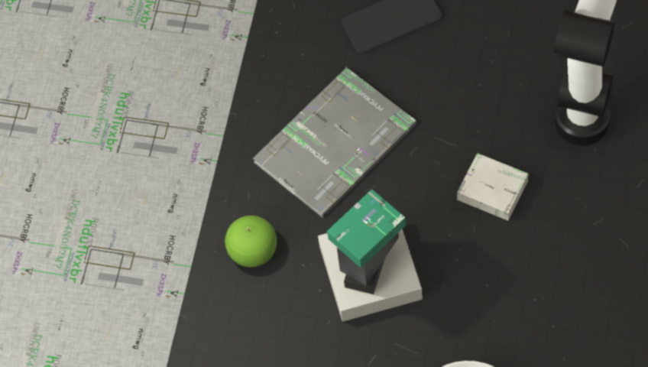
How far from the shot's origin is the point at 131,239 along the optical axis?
3.63 metres

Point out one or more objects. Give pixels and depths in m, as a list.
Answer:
- box (366,228): 2.650 m

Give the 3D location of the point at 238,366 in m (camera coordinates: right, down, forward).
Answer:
(-0.125, 0.265, 2.754)

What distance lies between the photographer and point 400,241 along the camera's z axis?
9.136 ft

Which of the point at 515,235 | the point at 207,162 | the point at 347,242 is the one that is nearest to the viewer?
the point at 347,242

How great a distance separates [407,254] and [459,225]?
0.11m

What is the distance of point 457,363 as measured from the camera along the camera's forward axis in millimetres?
2691

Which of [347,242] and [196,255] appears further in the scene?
[196,255]

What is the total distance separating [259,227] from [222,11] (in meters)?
1.15

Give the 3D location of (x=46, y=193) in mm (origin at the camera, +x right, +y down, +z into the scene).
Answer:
(-537, 20, 3683)

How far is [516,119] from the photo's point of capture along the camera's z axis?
291.0 cm

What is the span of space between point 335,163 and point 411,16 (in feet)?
0.94

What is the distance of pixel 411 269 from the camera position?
9.064 feet

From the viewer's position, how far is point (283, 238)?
9.327ft

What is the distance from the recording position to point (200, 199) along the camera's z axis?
365.5cm

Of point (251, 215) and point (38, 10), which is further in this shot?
point (38, 10)

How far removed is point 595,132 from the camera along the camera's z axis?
2853 millimetres

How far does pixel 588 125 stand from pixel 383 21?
1.228 ft
